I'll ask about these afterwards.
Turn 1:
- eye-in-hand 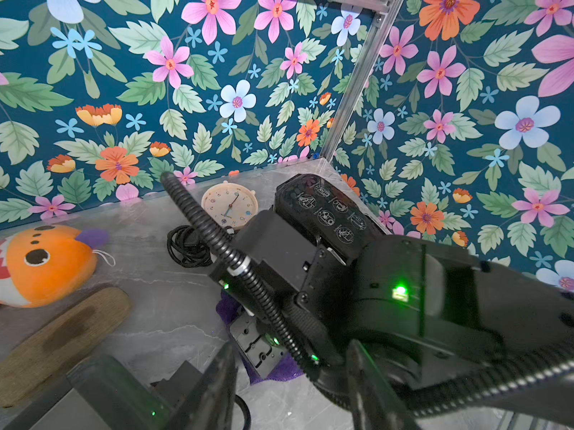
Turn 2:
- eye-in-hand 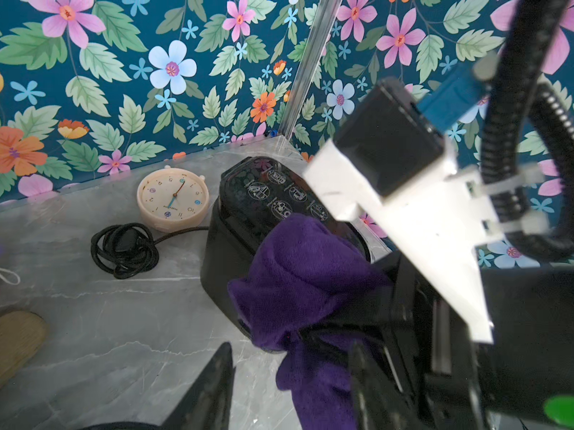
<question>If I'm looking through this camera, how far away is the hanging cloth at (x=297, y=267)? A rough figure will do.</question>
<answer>Looks like 135 millimetres.</answer>
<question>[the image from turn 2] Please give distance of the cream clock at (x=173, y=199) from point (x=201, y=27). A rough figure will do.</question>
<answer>About 292 millimetres, straight-line.</answer>
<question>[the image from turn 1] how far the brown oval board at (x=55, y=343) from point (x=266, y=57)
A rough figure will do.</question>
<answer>It comes to 564 millimetres.</answer>
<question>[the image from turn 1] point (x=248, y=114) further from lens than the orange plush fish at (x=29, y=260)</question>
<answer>yes</answer>
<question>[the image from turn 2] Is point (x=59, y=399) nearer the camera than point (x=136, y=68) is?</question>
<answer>yes</answer>
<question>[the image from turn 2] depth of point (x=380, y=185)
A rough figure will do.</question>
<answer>It's 81 millimetres away.</answer>
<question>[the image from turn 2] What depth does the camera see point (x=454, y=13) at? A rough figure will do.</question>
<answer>Estimated at 413 millimetres.</answer>
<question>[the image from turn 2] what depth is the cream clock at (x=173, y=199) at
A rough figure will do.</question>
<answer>The cream clock at (x=173, y=199) sits about 470 millimetres away.</answer>
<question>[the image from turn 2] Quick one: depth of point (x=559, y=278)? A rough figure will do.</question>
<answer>81 millimetres from the camera.</answer>
